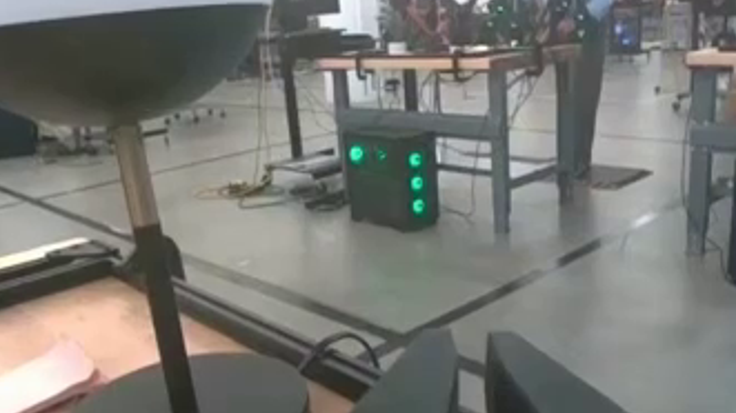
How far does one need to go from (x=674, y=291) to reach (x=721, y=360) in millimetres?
562

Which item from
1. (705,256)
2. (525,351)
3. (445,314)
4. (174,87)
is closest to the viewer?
(525,351)

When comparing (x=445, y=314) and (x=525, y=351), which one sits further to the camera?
(x=445, y=314)

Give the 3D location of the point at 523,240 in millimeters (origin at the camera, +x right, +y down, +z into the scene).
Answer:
(746, 167, 3399)

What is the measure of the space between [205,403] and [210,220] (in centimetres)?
388.1

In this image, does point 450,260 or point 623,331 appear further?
point 450,260

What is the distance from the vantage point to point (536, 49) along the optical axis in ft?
11.275

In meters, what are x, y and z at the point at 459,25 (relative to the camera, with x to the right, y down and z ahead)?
(0.462, -0.901, 3.649)

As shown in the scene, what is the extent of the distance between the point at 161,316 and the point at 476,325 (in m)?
2.228

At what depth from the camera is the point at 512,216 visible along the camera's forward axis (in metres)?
3.781

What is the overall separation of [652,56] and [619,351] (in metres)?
3.817

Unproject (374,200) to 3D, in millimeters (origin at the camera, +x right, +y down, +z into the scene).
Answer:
(41, -24, 3837)

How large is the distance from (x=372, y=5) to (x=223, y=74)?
4.772 meters

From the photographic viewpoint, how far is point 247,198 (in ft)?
15.326

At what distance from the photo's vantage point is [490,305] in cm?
273.2

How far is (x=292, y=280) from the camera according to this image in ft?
10.483

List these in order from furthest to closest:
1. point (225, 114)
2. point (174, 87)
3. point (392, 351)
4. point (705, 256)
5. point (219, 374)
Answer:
point (225, 114), point (705, 256), point (392, 351), point (219, 374), point (174, 87)

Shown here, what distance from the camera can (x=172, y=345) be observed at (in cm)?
43.6

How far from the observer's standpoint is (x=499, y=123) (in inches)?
138.26

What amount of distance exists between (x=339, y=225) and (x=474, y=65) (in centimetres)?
115.7

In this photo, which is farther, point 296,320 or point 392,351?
point 296,320

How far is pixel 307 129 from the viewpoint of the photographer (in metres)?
5.633

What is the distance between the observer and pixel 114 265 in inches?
31.38
